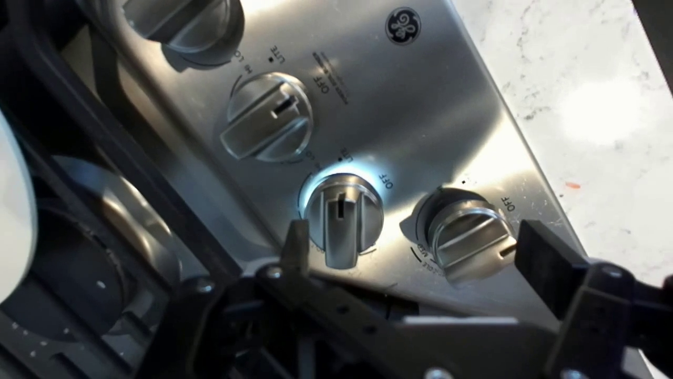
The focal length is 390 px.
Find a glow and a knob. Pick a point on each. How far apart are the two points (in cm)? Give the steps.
Glow: pixel (599, 107), depth: about 20.0 cm
Knob: pixel (342, 212), depth: about 18.7 cm
Gap across the image: about 14.4 cm
Depth gap = 20.0 - 18.7 = 1.3 cm
Distance = sqrt(gap across the image^2 + depth gap^2) = sqrt(14.4^2 + 1.3^2) = 14.5 cm
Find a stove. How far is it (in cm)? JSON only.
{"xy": [398, 169], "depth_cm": 21.2}
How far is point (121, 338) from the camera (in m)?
0.298
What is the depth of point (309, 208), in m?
0.198
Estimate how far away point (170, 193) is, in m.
0.198
